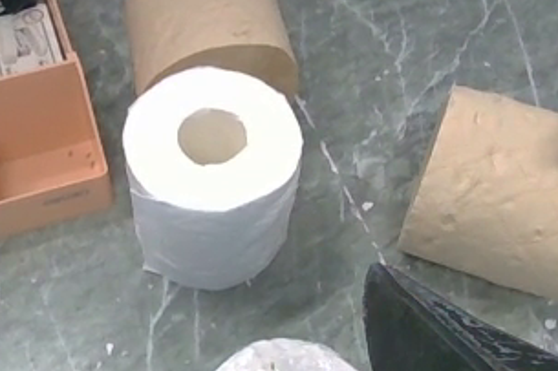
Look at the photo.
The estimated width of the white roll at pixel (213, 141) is 4 inches.
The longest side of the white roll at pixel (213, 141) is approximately 6 inches.
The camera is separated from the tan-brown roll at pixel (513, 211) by 16 inches.
